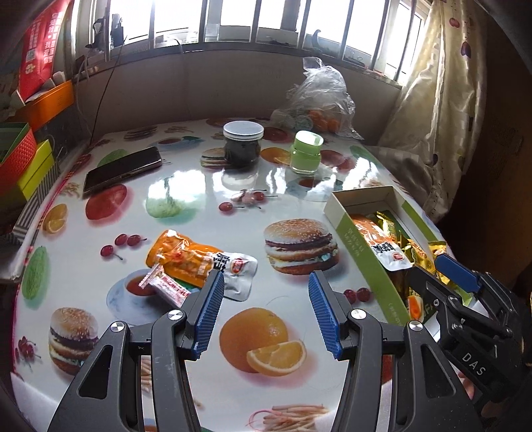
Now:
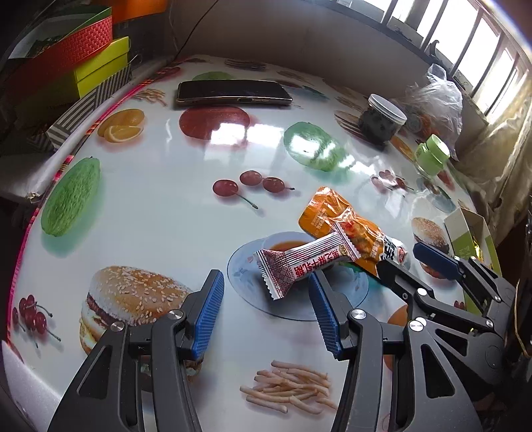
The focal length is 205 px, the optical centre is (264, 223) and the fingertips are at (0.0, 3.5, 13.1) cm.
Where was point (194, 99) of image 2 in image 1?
[92, 188]
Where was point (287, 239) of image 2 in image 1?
[137, 275]
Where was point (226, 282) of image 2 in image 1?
[106, 307]
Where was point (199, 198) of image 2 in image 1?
[93, 261]
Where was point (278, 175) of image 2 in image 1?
[139, 231]
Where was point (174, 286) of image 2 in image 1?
[84, 313]
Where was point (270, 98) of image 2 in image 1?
[144, 166]
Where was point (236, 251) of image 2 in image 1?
[110, 289]
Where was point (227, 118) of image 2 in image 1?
[113, 196]
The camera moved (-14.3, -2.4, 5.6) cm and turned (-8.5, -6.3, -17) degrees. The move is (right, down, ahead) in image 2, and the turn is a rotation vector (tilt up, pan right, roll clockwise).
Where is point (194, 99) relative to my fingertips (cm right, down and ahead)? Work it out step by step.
Match in image 1: (92, 188)
Lens distortion: too large to triangulate
Depth by eye ~ 21.6 cm
Right of the camera ~ -9.0 cm
Down from the camera ~ -15.8 cm
From the fingertips = (right, down, depth) - fingertips = (-9.0, -15.8, 21.6) - (0.0, 3.5, 13.1) = (-9.0, -19.3, 8.5) cm
Would closing now pinch that exact spot? no
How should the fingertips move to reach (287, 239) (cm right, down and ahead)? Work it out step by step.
Match in image 1: (137, 275)
Lens distortion: too large to triangulate
Depth by eye ~ 15.4 cm
Right of the camera = (x - centre x) * depth / focal length = (287 - 264) * 15.4 / 205 = 1.7 cm
Down from the camera = (y - centre y) * depth / focal length = (239 - 223) * 15.4 / 205 = 1.2 cm
From the fingertips = (right, down, depth) - fingertips = (1.7, 1.2, 15.4) - (0.0, 3.5, 13.1) = (1.7, -2.3, 2.3) cm
Would closing now pinch that exact spot? no
